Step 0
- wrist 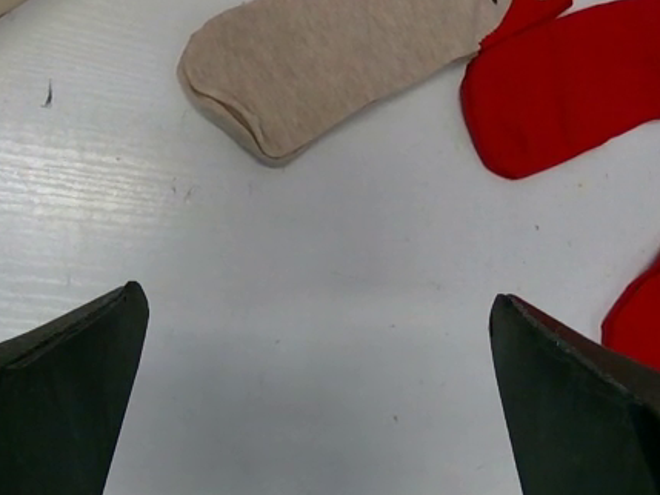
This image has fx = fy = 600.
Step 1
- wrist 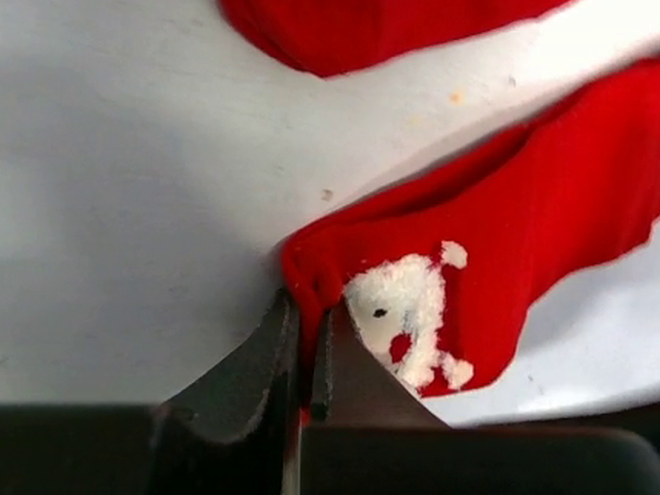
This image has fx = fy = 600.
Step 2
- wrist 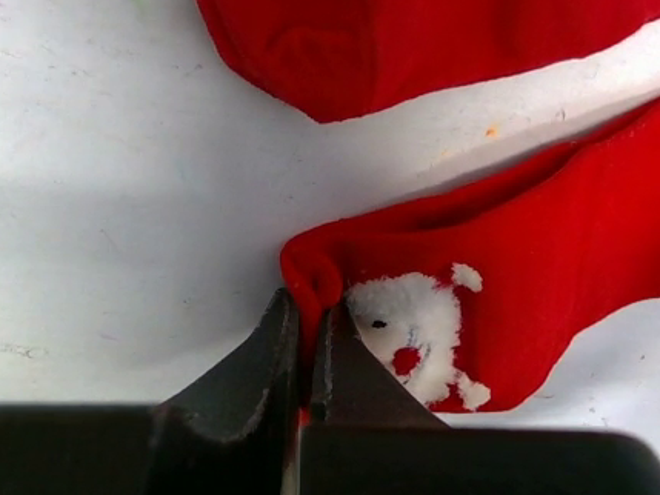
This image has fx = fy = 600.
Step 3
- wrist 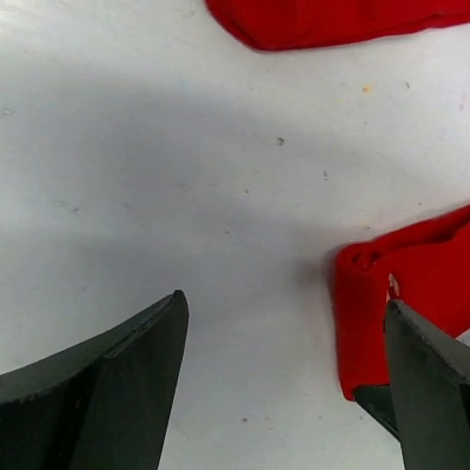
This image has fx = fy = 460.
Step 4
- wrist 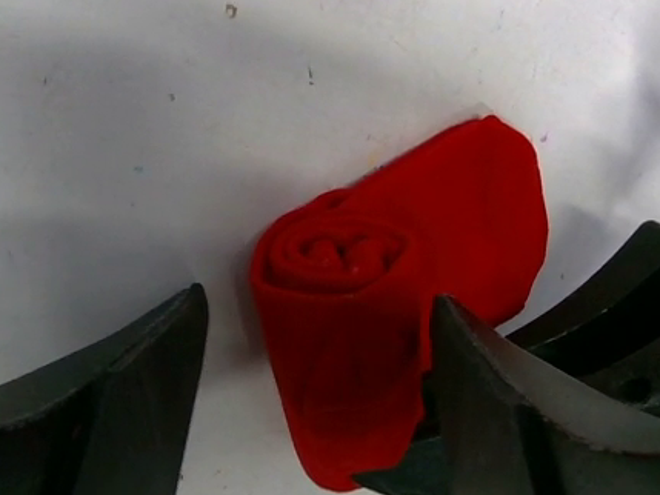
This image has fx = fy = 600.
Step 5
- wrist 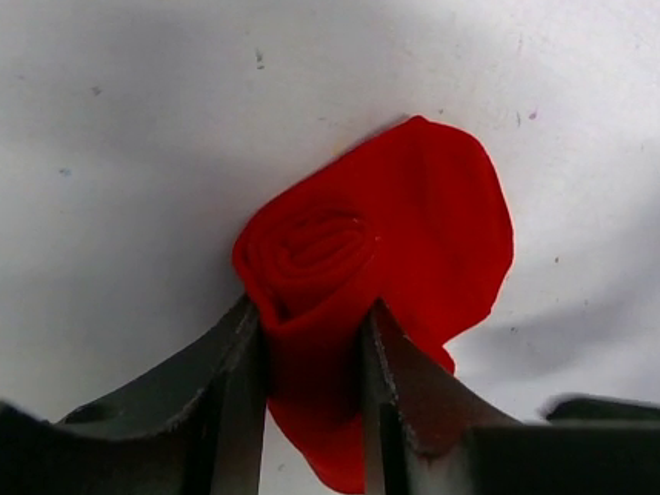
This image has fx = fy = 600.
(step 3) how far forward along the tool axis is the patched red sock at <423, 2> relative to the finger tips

About 0.098 m.

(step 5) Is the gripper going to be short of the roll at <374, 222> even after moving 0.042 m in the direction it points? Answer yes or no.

no

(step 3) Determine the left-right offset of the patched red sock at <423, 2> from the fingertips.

Approximately 0.049 m right.

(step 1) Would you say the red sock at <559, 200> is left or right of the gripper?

Easy: right.

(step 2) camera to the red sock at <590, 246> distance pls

Estimated at 0.174 m.

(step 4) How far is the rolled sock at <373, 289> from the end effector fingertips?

0.016 m.

